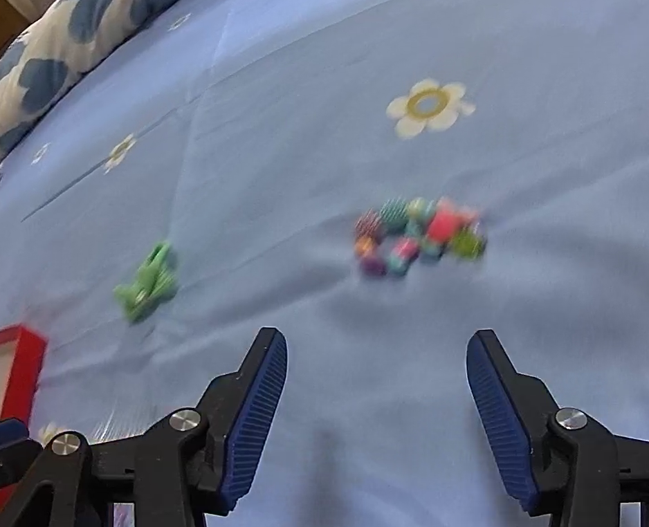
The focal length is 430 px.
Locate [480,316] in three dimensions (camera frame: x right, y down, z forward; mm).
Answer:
(58, 21, 153)

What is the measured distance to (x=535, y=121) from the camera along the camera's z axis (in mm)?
184

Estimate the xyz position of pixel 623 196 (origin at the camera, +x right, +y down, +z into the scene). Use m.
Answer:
(0.123, -0.026, 0.143)

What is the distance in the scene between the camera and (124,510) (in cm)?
18.2

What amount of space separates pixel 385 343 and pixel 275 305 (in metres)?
0.062

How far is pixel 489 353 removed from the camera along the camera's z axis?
0.333 feet

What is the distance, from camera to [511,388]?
0.283 ft

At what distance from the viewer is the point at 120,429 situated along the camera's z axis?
0.698 feet

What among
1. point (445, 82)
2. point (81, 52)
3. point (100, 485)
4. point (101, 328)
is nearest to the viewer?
point (100, 485)

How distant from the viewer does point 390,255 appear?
182 mm

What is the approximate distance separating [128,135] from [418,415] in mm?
412

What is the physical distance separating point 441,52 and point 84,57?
77.4cm

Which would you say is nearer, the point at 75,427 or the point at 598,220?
the point at 598,220

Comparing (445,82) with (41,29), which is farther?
(41,29)

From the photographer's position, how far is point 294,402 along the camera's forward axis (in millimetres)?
173

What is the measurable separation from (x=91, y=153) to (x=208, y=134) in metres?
0.231

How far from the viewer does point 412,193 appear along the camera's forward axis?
19.9 cm

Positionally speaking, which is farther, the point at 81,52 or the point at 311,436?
the point at 81,52

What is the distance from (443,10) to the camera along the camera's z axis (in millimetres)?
267

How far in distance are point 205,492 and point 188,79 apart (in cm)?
43.2

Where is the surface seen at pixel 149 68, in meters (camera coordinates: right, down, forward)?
(-0.251, -0.263, 0.512)

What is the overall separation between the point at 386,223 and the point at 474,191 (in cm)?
4.3

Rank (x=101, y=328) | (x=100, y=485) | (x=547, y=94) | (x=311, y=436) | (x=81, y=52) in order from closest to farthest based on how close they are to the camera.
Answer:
(x=100, y=485) < (x=311, y=436) < (x=547, y=94) < (x=101, y=328) < (x=81, y=52)
